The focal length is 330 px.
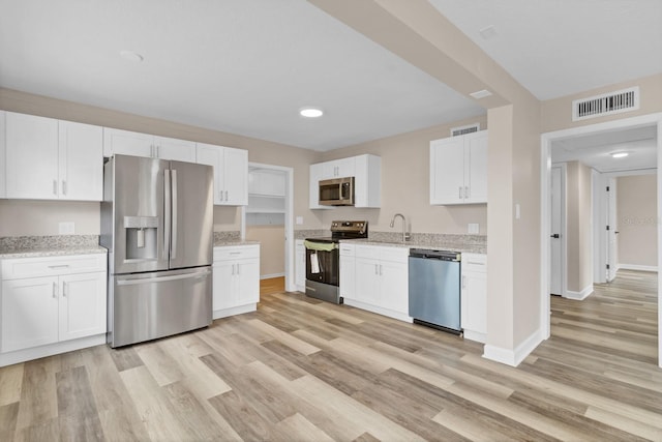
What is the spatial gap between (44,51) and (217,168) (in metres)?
2.00

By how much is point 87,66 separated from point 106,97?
0.72 m

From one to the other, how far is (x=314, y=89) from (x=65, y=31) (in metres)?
1.86

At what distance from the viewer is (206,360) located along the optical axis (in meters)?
2.84

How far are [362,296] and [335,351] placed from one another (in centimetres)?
142

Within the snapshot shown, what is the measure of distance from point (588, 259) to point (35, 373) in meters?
7.29

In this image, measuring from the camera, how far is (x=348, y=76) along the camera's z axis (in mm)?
2805

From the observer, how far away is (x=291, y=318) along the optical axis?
4.03 m

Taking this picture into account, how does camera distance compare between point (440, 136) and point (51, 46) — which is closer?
point (51, 46)

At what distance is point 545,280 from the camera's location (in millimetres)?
3324

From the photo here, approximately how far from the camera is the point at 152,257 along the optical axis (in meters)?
3.31

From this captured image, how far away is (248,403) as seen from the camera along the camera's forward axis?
7.19 ft

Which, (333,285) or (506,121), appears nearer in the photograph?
(506,121)

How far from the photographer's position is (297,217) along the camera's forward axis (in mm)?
5543

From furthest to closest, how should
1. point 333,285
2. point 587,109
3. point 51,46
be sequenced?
point 333,285
point 587,109
point 51,46

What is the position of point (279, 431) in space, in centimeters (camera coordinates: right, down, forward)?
(-30, 123, 191)

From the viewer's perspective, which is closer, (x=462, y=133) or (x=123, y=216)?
(x=123, y=216)

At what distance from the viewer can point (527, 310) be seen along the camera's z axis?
302 cm

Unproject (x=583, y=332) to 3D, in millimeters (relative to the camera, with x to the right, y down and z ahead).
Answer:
(2740, 1210, 3531)

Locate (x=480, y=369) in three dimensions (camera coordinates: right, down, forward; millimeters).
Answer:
(1233, 1220, 2688)

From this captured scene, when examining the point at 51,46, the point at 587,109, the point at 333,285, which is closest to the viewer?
the point at 51,46

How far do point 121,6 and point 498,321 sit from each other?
11.7 feet

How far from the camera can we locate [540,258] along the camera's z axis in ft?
10.9
